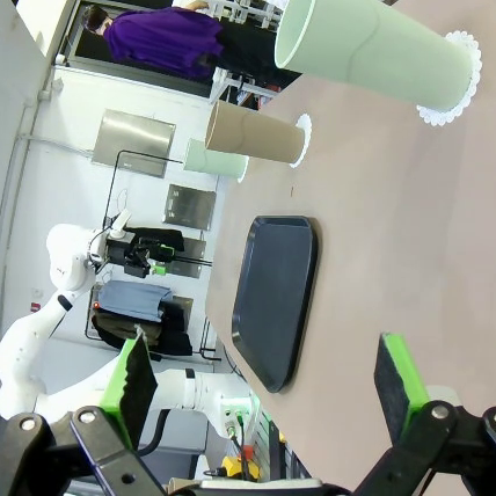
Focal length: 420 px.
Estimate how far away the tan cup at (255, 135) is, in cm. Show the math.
True size ≈ 7.1 cm
Edges: (250, 156), (261, 114)
Size in pixels = √((261 − 250)² + (156 − 114)²) = 43 px
Depth = focal length × true size / size in pixels = 420 × 7.1 / 43 = 69.3 cm
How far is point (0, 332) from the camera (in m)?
4.026
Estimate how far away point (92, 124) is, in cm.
429.0
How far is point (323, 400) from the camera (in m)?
0.463
